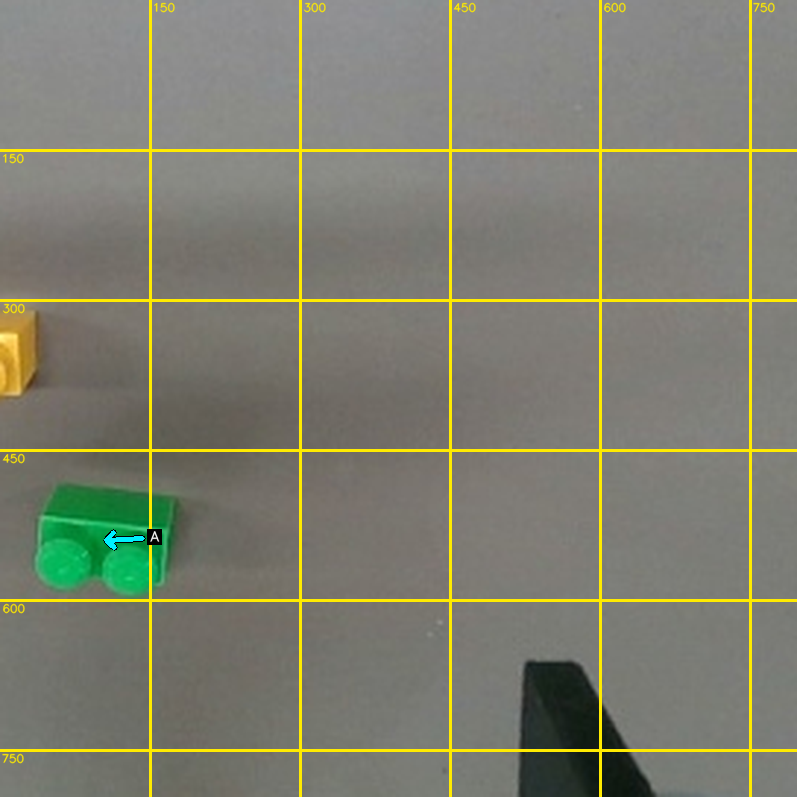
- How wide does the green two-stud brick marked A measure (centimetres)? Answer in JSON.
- {"answer_cm": 6.5}
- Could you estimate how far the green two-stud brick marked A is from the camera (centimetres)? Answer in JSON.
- {"answer_cm": 54.3}
